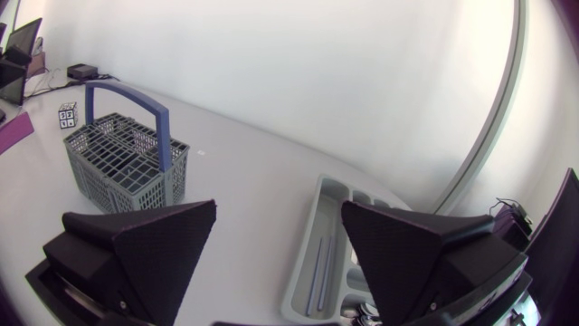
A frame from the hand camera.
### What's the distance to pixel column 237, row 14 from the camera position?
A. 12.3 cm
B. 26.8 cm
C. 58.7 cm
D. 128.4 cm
C

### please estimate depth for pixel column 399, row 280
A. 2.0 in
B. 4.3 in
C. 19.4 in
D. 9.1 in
A

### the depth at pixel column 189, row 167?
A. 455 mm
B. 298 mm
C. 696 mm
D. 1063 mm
A

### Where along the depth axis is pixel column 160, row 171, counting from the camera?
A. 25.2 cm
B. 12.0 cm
A

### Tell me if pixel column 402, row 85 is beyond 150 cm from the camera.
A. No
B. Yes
A

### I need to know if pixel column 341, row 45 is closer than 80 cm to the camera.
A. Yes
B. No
A

